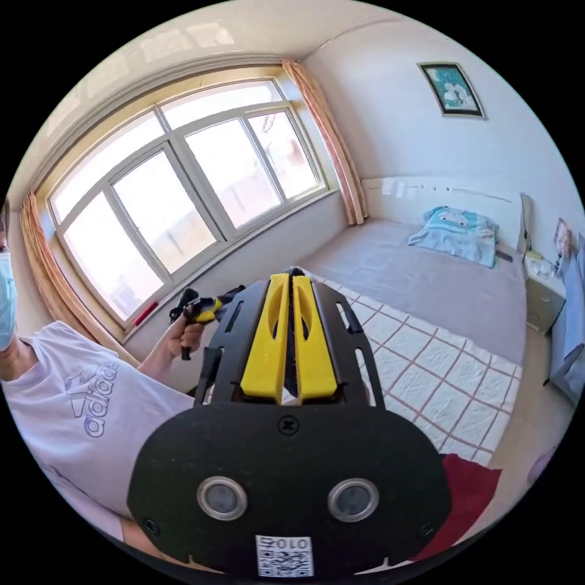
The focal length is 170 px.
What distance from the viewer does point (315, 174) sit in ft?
6.13

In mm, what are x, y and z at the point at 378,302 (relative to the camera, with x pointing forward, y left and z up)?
(1068, -577, -33)

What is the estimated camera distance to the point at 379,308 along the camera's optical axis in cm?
102.9

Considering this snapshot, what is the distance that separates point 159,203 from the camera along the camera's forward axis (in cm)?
111.5

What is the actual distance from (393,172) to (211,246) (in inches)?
84.75

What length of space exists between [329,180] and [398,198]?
2.915 feet

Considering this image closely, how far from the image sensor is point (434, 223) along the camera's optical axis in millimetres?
1206

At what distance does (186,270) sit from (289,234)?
109.5 centimetres

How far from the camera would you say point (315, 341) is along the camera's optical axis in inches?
2.97

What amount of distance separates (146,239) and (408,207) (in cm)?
276.0

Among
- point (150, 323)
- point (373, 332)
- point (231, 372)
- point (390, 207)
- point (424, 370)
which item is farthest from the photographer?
point (390, 207)

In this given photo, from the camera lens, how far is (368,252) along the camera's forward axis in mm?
1530

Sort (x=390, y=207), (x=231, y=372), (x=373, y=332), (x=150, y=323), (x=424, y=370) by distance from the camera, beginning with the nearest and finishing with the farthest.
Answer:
1. (x=231, y=372)
2. (x=424, y=370)
3. (x=373, y=332)
4. (x=150, y=323)
5. (x=390, y=207)

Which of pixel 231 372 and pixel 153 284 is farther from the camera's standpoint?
pixel 153 284

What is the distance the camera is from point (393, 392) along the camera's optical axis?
64.2 centimetres

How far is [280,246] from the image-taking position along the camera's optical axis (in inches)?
66.88

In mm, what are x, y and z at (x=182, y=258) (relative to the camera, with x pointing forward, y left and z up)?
(1415, 1070, 381)

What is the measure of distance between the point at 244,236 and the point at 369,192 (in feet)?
5.49

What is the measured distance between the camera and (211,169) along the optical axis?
1.24m

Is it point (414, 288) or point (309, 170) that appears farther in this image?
point (309, 170)

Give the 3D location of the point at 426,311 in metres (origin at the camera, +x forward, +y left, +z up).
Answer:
(0.857, -0.815, -0.086)

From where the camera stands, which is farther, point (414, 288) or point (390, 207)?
point (390, 207)

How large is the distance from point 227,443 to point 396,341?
1.00 metres
